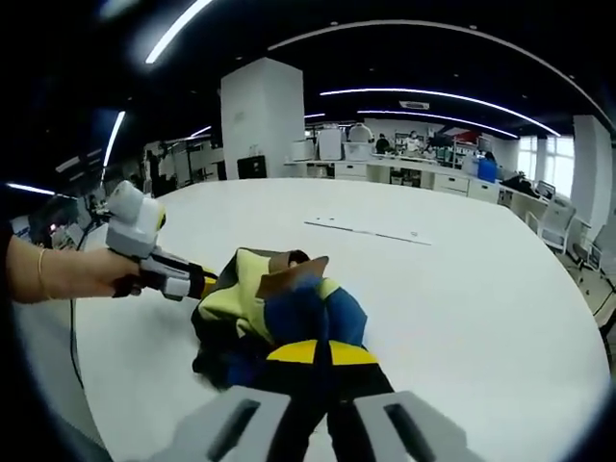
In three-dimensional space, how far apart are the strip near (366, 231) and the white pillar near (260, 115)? roughly 275.6 cm
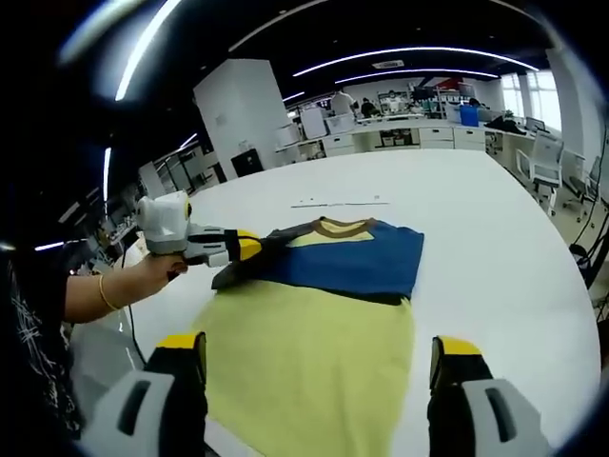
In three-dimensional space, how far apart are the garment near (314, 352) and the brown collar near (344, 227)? roughly 27.3 cm
